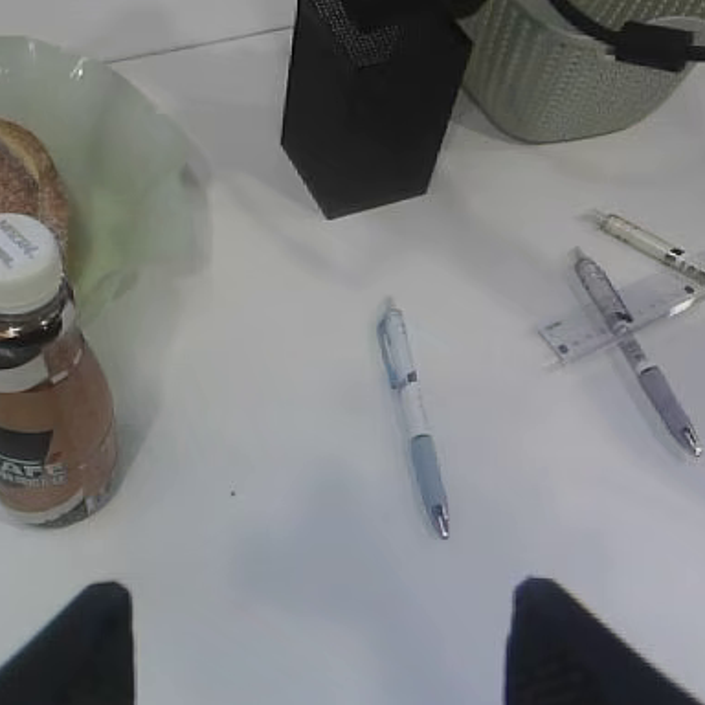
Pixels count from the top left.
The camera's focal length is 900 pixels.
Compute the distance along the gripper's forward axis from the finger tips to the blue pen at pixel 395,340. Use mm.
372 millimetres

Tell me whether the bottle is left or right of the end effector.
Left

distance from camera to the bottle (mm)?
337 millimetres

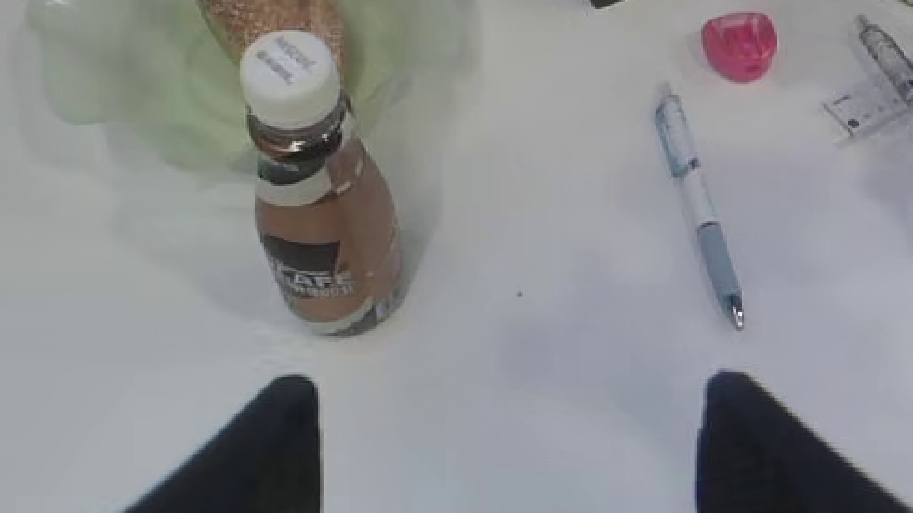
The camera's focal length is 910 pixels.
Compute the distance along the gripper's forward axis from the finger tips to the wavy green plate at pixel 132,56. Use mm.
392 millimetres

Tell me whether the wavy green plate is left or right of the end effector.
Left

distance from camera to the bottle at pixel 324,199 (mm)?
344 millimetres

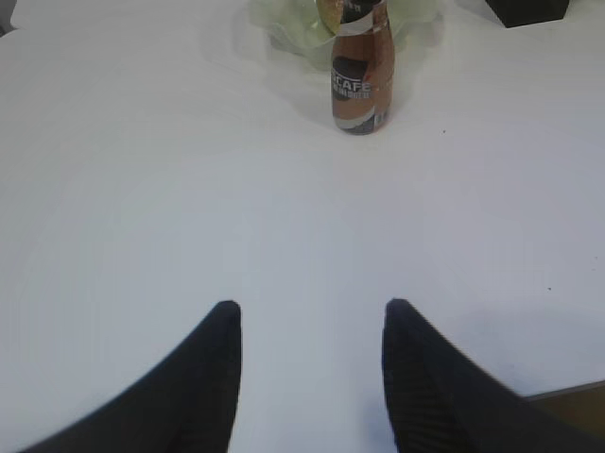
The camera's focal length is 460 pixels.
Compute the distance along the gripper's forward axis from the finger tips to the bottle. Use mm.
313 millimetres

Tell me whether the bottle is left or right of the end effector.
Right

